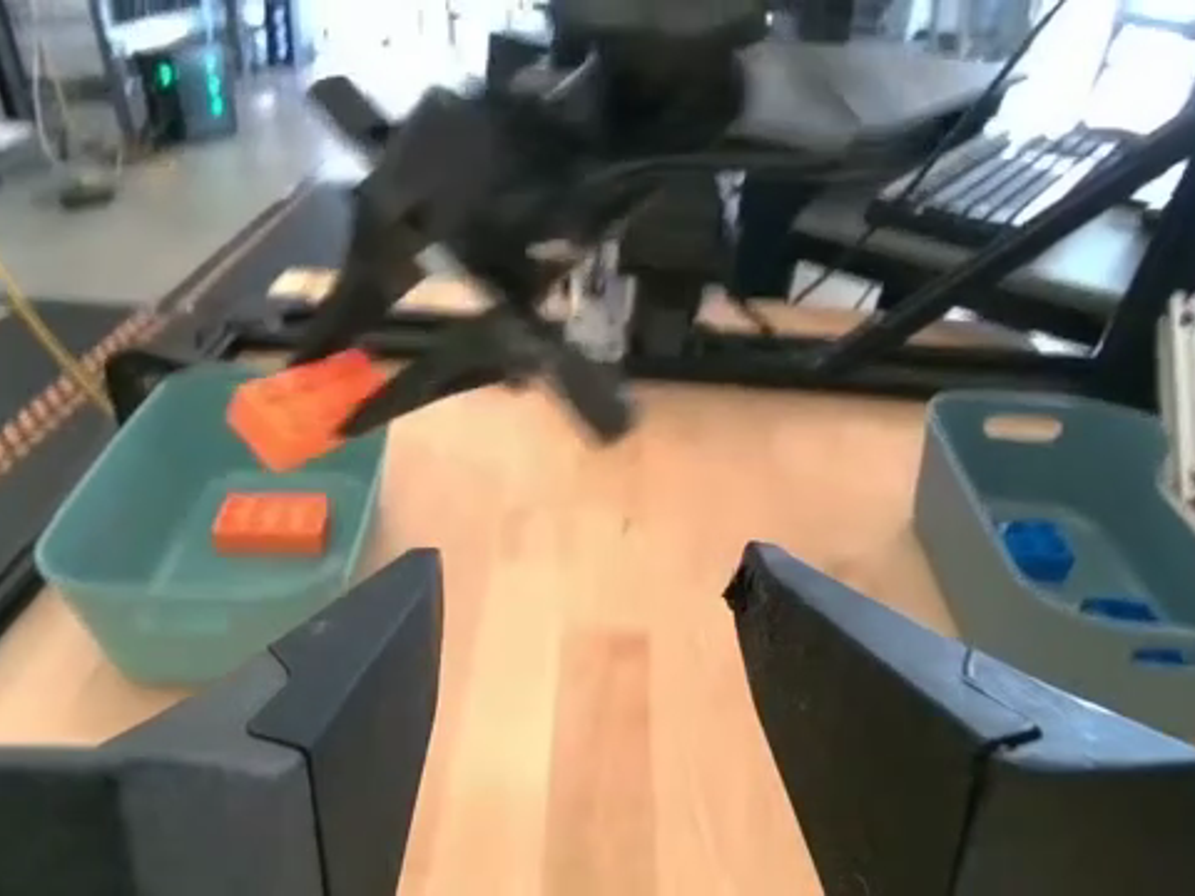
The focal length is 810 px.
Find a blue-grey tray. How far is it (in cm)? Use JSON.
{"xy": [1066, 561], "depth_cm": 47.0}
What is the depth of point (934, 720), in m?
0.06
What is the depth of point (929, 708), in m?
0.06
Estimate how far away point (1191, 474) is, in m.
0.56
